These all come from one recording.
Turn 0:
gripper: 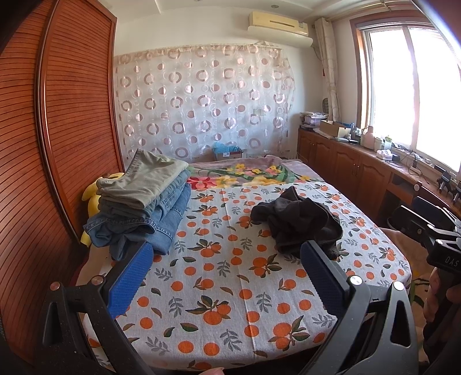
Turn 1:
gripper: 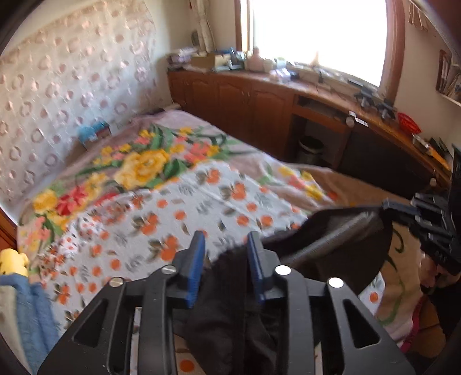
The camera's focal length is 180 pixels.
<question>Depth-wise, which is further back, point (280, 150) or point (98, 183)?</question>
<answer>point (280, 150)</answer>
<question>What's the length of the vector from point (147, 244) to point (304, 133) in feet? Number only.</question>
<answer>5.0</answer>
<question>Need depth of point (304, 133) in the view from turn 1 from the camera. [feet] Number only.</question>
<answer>4.6</answer>
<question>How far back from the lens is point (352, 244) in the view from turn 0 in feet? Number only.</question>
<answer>1.0</answer>
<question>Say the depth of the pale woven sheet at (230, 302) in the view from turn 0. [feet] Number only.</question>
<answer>0.7</answer>
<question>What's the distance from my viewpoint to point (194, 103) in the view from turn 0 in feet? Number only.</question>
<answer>6.0</answer>
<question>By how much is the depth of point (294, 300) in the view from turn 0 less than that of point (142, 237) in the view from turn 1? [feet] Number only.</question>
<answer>0.2</answer>
